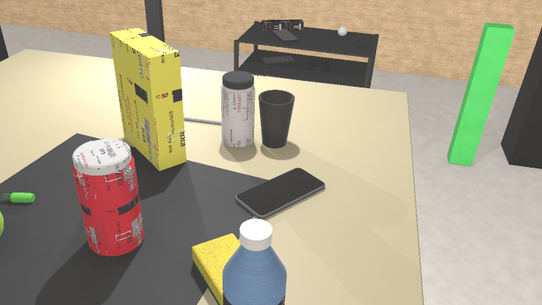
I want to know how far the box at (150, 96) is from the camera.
around 76.8 cm
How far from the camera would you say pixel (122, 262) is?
around 64.2 cm
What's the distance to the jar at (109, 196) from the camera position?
around 59.2 cm
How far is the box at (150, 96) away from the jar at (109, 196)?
around 23.0 cm
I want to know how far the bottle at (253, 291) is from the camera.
around 43.2 cm
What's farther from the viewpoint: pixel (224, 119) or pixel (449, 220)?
pixel (449, 220)
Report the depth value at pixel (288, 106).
around 87.6 cm
